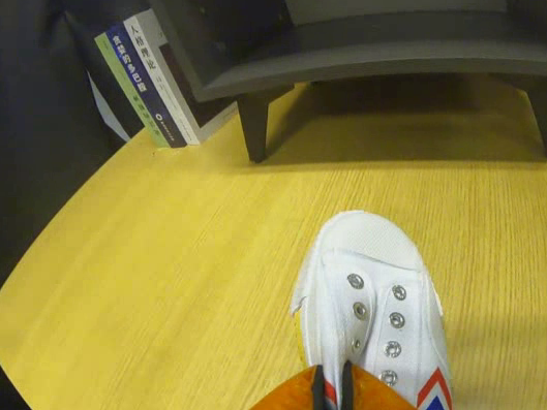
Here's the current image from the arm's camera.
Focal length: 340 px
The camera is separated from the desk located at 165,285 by 30.8 cm.
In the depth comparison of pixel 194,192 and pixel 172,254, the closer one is pixel 172,254.
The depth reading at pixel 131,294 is 32.0 cm.
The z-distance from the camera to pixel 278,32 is 45.6 cm.
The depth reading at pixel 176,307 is 28.3 cm.
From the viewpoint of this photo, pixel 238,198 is 36.3 cm away.
